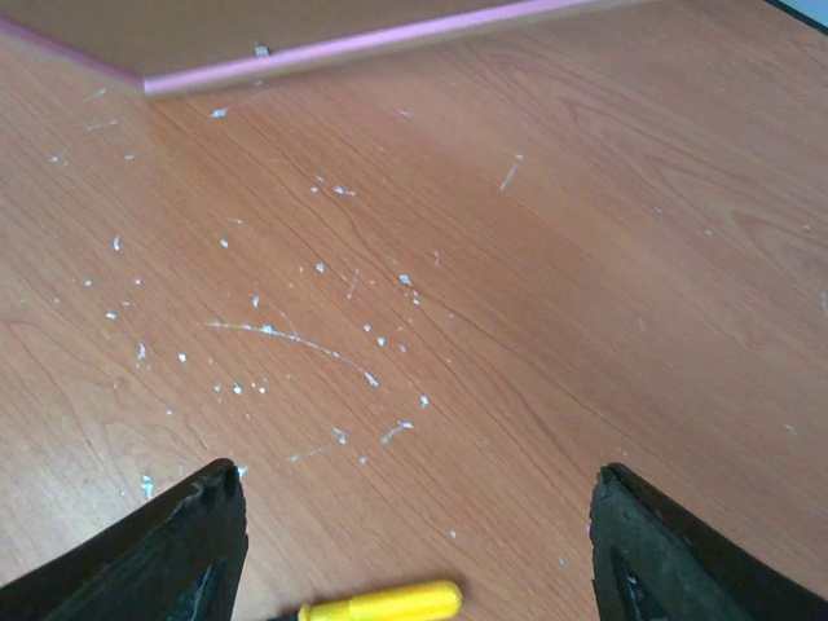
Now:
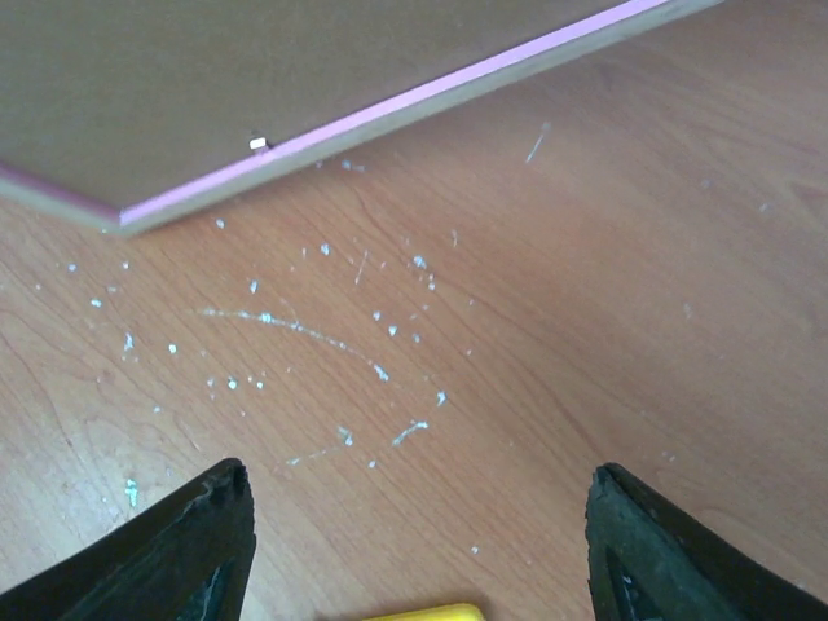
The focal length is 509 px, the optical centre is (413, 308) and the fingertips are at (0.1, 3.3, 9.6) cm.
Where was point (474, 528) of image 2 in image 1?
[452, 515]
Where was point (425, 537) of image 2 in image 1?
[409, 523]
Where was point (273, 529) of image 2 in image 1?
[275, 518]
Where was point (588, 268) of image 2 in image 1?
[554, 285]
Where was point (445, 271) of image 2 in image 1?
[428, 287]
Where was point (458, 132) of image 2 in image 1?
[440, 162]
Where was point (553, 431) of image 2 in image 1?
[522, 430]
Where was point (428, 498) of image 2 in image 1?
[413, 490]
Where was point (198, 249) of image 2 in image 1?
[204, 266]
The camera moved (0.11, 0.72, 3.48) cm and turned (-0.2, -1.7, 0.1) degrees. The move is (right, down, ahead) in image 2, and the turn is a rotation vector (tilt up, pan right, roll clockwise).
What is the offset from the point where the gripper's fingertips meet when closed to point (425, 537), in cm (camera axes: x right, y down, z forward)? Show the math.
In image 1: (409, 523)
Lens distortion: small
Without the rotation = (409, 523) rotated by (0.2, 1.7, -0.1) degrees = (424, 521)
Parallax in y = 521 - 537 = -16 px
Pixels from centre = 521 - 308 = 213 px
Depth = (focal length × move down - pixels from centre × move ahead) / parallax = (509 × 0.72 - 213 × 3.48) / (-16) = (366.48 - 741.24) / (-16) = -374.76 / (-16) = 23.4 cm
Right of the camera = (x - centre x) × depth / focal length = (425 - 413) × 23.4 / 509 = 0.6 cm
Down from the camera = (y - centre y) × depth / focal length = (537 - 308) × 23.4 / 509 = 10.5 cm
From the fingertips = (right, down, depth) - fingertips = (0.6, 10.5, 23.4) - (0.1, 3.3, 9.6) = (0.5, 7.2, 13.8) cm
Between the fingers? no
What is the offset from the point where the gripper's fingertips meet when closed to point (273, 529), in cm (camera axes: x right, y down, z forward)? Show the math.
In image 1: (275, 518)
Lens distortion: small
Without the rotation = (275, 518) rotated by (0.2, 1.7, -0.1) degrees = (292, 515)
Parallax in x = 292 - 273 = 19 px
Pixels from centre = 292 - 413 = -121 px
Depth = (focal length × move right - pixels from centre × move ahead) / parallax = (509 × 0.11 - (-121) × 3.48) / 19 = (55.99 - (-421.08)) / 19 = 477.07 / 19 = 25.1 cm
Right of the camera ≈ -7.0 cm
Down from the camera ≈ 11.1 cm
From the fingertips = (right, down, depth) - fingertips = (-7.0, 11.1, 25.1) - (0.1, 3.3, 9.6) = (-7.1, 7.8, 15.5) cm
Between the fingers? no
